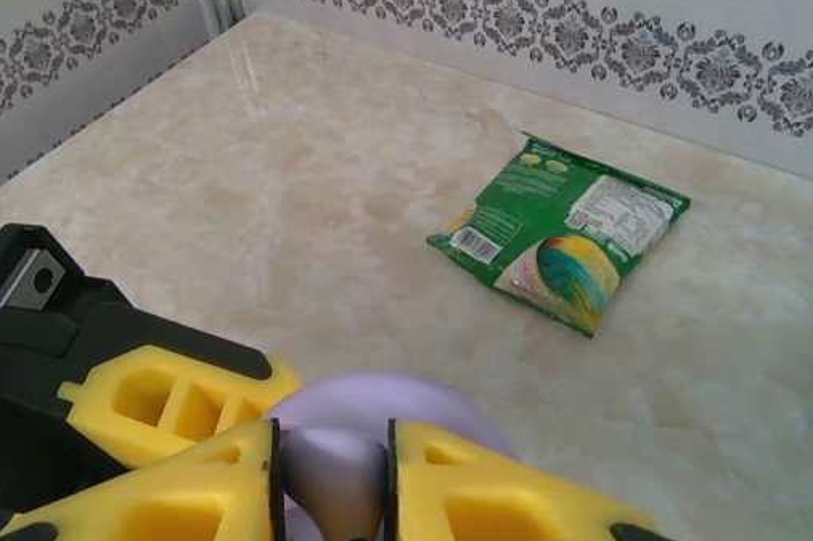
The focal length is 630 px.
[request] If the robot picked up the glossy green snack packet and carried it over to the small lilac earbud, would it move up or down in the image?
[reply] down
[request] The small lilac earbud doesn't move. Which way, right or left, does the glossy green snack packet need to travel in the image to reach it?
[reply] left
[request] With the camera as the reference point, is the small lilac earbud farther or closer than the glossy green snack packet?
[reply] closer
[request] Would you say the glossy green snack packet is narrower than 20 cm? True or false?
[reply] true
